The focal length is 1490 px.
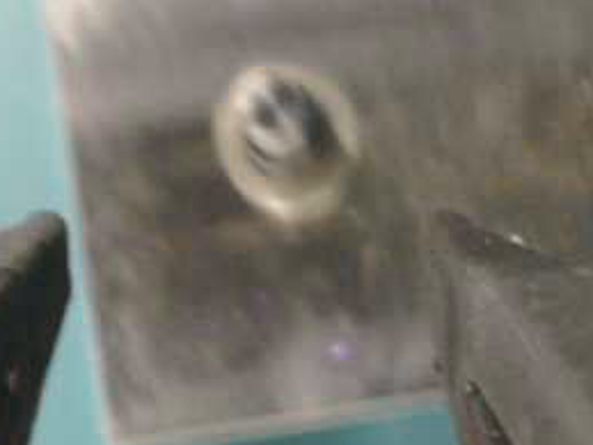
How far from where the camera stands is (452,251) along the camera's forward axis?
13.9 cm

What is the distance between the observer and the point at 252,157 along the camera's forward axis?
0.827 feet

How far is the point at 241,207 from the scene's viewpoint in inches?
11.35

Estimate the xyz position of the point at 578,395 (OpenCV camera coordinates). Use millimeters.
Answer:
(19, 12, 101)

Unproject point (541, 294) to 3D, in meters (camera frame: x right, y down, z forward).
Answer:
(0.020, 0.006, 0.123)

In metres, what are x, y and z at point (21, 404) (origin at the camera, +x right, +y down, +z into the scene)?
(-0.026, 0.017, 0.140)

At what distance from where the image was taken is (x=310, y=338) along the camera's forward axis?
284mm

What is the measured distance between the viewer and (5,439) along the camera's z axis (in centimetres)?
13.5

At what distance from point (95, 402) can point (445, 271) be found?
0.181m

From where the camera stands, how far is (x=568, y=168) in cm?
28.6

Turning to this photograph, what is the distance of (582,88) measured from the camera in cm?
28.8

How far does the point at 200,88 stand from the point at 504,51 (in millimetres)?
60

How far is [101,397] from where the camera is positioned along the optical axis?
28.6 centimetres

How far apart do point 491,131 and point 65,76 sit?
8.4cm

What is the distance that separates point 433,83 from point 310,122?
0.047m

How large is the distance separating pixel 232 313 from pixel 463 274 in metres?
0.157

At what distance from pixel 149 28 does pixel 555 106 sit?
0.081 metres

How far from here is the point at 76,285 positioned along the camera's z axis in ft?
1.012
